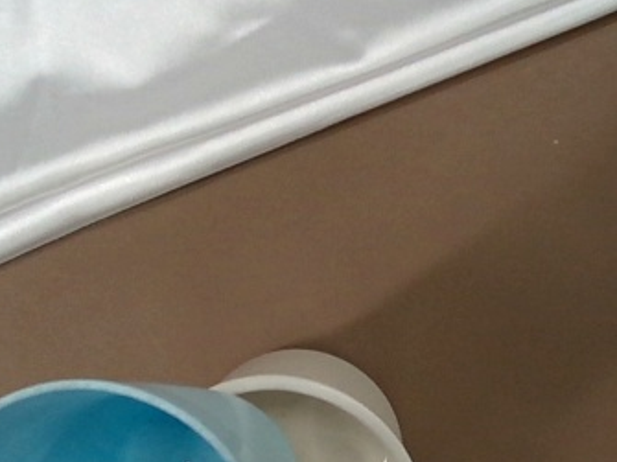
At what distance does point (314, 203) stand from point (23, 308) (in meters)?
0.13

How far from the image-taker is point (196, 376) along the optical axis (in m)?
0.30

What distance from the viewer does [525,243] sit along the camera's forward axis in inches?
11.37

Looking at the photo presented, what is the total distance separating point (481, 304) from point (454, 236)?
30 mm

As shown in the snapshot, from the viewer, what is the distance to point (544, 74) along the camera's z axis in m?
0.29

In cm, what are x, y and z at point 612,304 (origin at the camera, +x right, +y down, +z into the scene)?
(12.4, 3.0, 28.5)

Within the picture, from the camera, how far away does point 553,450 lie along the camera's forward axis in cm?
28.6

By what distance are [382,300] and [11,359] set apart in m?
0.16

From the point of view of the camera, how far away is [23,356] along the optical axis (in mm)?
307

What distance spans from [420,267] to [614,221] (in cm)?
8.0

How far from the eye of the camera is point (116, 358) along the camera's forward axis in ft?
1.00

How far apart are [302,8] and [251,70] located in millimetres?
33

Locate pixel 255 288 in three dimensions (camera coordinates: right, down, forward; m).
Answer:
(-0.022, 0.024, 0.299)

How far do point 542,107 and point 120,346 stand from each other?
0.660ft

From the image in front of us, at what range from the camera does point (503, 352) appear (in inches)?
11.37

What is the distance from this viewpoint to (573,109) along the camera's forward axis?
0.29 metres

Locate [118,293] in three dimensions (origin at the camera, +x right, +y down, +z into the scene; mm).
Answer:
(-80, 27, 304)

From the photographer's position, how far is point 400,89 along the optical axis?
28.9 cm
